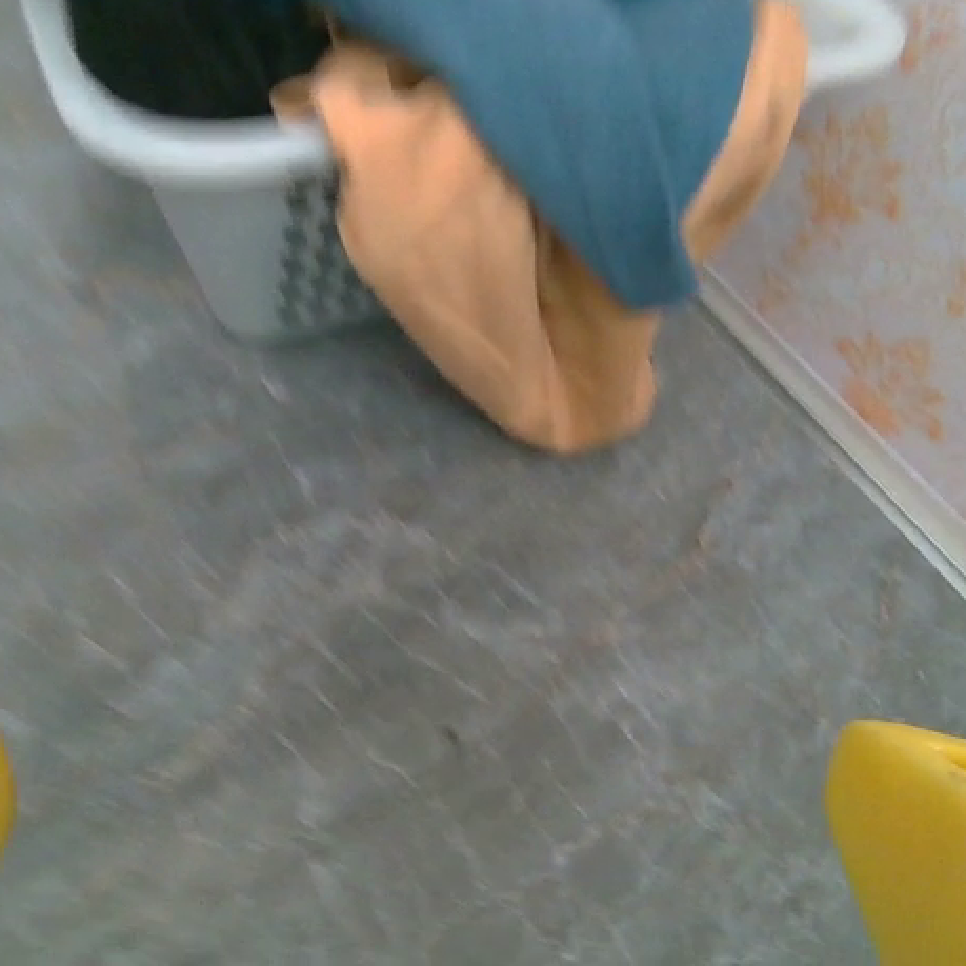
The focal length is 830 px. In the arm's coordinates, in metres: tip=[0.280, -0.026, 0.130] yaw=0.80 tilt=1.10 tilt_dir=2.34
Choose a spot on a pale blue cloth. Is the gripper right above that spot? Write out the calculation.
Pale blue cloth: at (592, 70)
Where the gripper would land: (384, 921)
Error right in the image ≈ 0.039 m
Error up in the image ≈ 0.149 m
Image right, in the arm's axes = (cos(yaw), sin(yaw)) = (cos(0.80), sin(0.80)) = (0.697, 0.717)
Image up, in the arm's axes = (-sin(yaw), cos(yaw)) = (-0.717, 0.697)
Move = error right × image right + error up × image up = 0.039 × (0.697, 0.717) + 0.149 × (-0.717, 0.697) = (-0.080, 0.132) m
Goal = tip + move = (0.280, -0.026) + (-0.080, 0.132) = (0.200, 0.106) m
Length of the move = √((-0.080)² + 0.132²) = 0.154 m
Lined up (within 0.02 m)? 0.154 ≥ 0.02, so no
